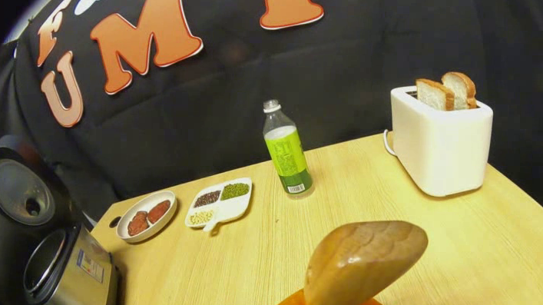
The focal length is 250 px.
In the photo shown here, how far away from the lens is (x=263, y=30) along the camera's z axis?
0.558 m

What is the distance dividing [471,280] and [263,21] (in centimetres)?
70.1

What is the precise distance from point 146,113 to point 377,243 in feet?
2.494

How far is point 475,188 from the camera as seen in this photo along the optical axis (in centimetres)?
28.8

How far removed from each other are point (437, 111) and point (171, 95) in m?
0.642

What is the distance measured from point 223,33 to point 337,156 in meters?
0.463

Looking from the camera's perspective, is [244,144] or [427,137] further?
[244,144]

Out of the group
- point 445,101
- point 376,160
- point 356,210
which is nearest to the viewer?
point 445,101

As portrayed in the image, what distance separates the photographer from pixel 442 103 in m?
0.280

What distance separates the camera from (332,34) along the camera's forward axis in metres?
0.550

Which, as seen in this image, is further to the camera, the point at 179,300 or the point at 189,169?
the point at 189,169

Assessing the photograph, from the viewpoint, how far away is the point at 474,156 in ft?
0.868

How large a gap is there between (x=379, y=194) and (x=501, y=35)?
654 mm

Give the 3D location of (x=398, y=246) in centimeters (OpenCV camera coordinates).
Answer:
(4.0, 3.4, 6.6)

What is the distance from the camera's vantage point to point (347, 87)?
2.002ft

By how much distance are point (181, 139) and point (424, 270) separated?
2.288 feet

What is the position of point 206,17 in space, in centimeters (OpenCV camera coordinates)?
(-19.0, -40.0, 54.4)

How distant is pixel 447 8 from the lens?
457 mm

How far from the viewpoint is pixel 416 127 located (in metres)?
0.322

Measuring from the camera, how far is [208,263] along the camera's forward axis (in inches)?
14.34

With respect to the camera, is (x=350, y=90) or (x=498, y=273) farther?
(x=350, y=90)

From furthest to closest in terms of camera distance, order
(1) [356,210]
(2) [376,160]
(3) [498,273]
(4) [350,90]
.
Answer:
1. (4) [350,90]
2. (2) [376,160]
3. (1) [356,210]
4. (3) [498,273]

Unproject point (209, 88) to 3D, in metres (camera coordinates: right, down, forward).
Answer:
(-0.174, -0.195, 0.639)
